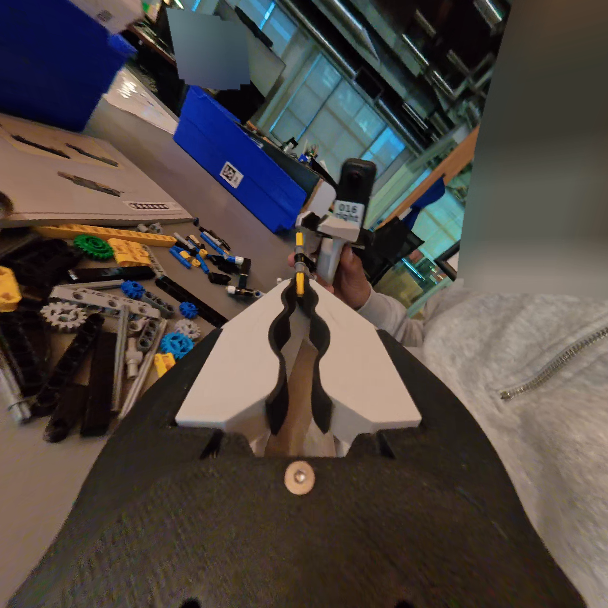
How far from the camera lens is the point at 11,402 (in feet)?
0.317

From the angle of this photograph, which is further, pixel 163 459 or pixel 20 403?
pixel 20 403

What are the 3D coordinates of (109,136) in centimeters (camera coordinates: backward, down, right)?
(-31.9, -20.9, -24.3)

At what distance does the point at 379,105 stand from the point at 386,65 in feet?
3.373

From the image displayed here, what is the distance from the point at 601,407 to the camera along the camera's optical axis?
0.145 meters

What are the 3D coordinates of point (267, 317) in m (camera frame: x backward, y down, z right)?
(-0.100, 0.005, -0.014)

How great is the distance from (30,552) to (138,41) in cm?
280.2

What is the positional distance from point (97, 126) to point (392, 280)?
184.55 inches

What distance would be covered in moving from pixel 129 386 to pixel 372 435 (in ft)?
0.427

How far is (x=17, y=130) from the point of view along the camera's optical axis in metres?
0.204

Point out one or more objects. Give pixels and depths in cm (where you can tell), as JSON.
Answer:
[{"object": "green gear", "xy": [93, 246], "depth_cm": 17.3}, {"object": "blue bin", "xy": [237, 171], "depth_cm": 48.8}, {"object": "long yellow beam", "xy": [108, 232], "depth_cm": 19.3}, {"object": "open instruction booklet", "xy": [75, 184], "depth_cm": 20.4}, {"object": "thin axle", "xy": [298, 260], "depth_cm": 14.7}, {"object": "table", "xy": [210, 184]}]

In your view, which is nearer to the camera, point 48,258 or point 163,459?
point 163,459

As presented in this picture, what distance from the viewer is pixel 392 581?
0.039 metres

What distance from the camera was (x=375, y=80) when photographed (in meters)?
4.724

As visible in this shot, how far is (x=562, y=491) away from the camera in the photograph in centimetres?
13.4

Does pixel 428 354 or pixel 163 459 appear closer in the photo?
pixel 163 459

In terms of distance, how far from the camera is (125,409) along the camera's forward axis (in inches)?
4.74

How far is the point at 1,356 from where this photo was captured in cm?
10.3
